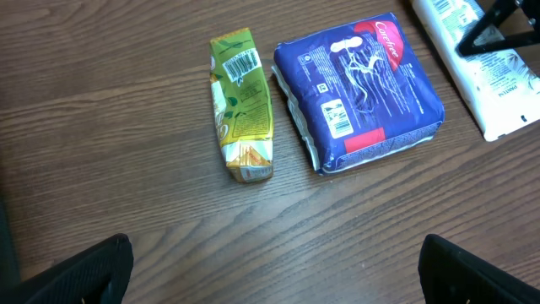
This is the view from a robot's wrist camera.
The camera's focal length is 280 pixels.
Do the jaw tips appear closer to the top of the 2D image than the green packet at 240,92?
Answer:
No.
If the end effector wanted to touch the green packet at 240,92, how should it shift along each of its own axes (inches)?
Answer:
About 1.0 in to the left, 0.5 in up and 6.6 in forward.
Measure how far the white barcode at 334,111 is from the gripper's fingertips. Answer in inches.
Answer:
I'd put it at 6.6 in.
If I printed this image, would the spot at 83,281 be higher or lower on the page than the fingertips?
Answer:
In the image, the spot at 83,281 appears lower than the fingertips.
